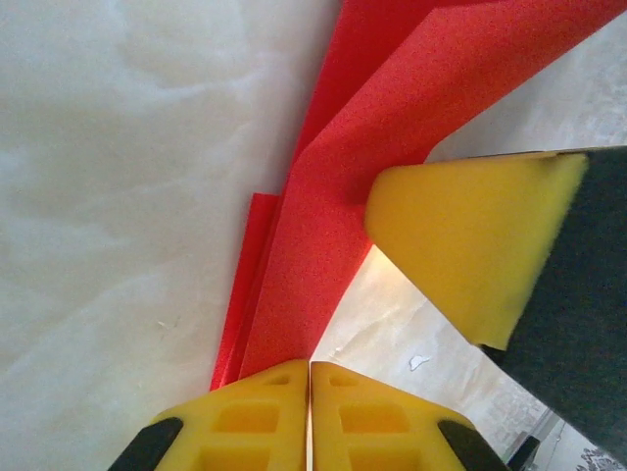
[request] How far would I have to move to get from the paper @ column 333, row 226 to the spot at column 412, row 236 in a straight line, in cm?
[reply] 2.0
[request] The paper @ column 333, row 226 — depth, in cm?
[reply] 8.9
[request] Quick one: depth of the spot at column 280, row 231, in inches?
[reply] 3.1
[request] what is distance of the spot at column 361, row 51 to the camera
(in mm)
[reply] 74
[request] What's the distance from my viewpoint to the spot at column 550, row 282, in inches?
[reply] 2.3
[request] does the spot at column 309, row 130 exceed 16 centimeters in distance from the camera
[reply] no
